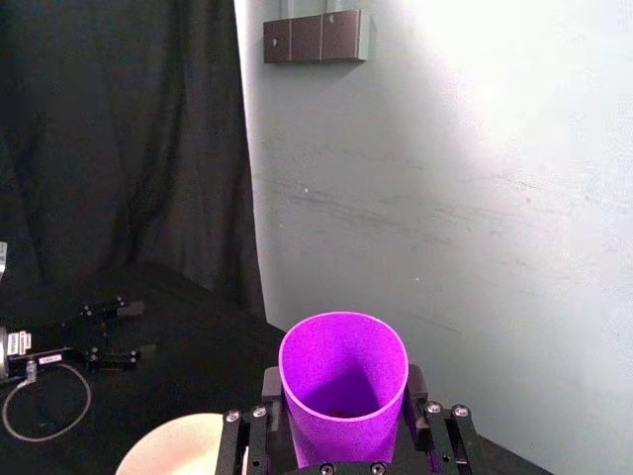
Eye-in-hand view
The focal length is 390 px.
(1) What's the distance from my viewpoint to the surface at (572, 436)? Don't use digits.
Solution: Seven hundred millimetres.
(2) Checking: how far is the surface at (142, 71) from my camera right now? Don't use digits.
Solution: Eight hundred thirty-seven millimetres.
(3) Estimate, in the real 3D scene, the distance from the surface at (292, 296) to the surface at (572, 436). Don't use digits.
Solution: Six hundred ninety millimetres.
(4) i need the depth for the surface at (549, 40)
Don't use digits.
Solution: Five hundred eighty-one millimetres.
